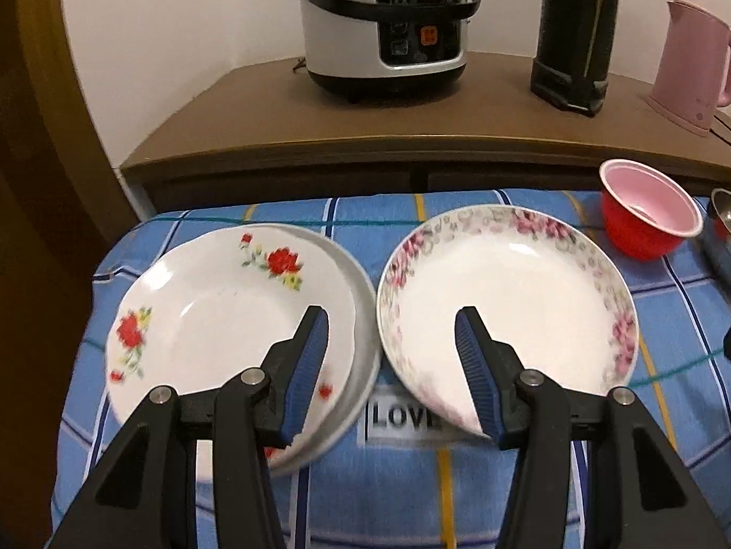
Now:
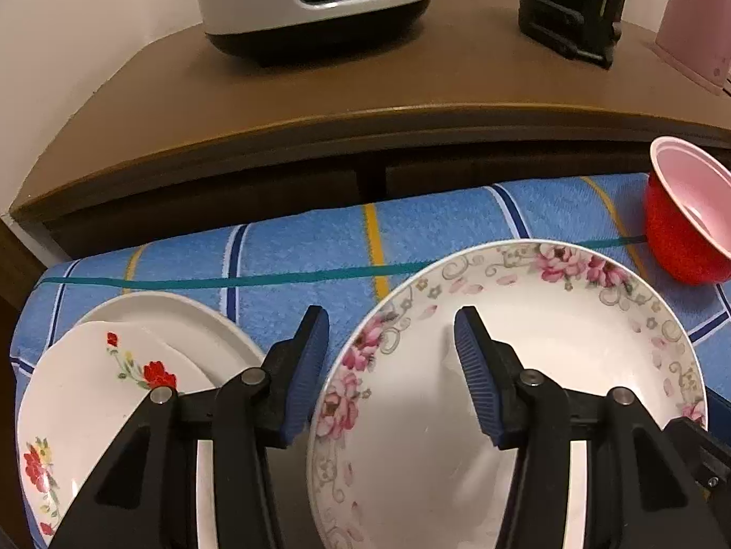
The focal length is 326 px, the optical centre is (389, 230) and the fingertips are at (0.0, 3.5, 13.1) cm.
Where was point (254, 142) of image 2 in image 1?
[341, 146]
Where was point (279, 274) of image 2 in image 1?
[362, 220]
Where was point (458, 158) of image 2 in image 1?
[476, 172]
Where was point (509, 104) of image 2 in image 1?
[513, 137]
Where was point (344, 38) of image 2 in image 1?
[407, 89]
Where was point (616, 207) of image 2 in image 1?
[583, 207]
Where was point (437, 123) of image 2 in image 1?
[464, 147]
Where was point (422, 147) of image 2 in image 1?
[453, 162]
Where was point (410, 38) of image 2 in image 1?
[451, 93]
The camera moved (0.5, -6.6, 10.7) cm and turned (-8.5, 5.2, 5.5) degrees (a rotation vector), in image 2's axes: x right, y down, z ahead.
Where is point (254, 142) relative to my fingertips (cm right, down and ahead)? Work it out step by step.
Same point in image 1: (341, 146)
Lens distortion: too large to triangulate
Depth by eye ~ 17.1 cm
Right of the camera ~ -7.7 cm
Down from the camera ~ -5.0 cm
Offset = (right, down, depth) - fingertips = (-7.7, -5.0, 17.1) - (0.0, 3.5, 13.1) = (-7.7, -8.5, 4.0) cm
Between the fingers? no
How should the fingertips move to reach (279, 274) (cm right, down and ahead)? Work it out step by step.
Same point in image 1: (362, 220)
Lens distortion: small
Without the rotation = (362, 220) rotated by (8.5, -5.2, -5.5) degrees = (328, 175)
Parallax in y = 175 - 274 = -99 px
Pixels from centre = 175 - 230 = -55 px
Depth = (focal length * move down - pixels from centre * move ahead) / parallax = (326 * (-6.6) - (-55) * 10.7) / (-99) = (-2151.6 - (-588.5)) / (-99) = -1563.1 / (-99) = 15.8 cm
Right of the camera ~ -5.5 cm
Down from the camera ~ 2.2 cm
Offset = (right, down, depth) - fingertips = (-5.5, 2.2, 15.8) - (0.0, 3.5, 13.1) = (-5.5, -1.3, 2.7) cm
Between the fingers? no
